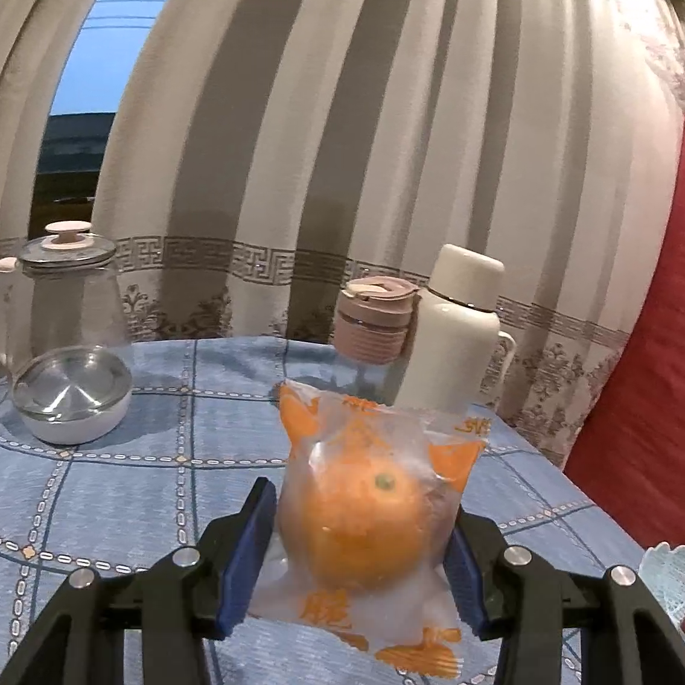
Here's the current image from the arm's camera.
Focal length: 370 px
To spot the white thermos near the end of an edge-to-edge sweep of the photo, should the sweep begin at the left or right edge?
left
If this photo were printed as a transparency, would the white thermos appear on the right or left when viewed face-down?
left
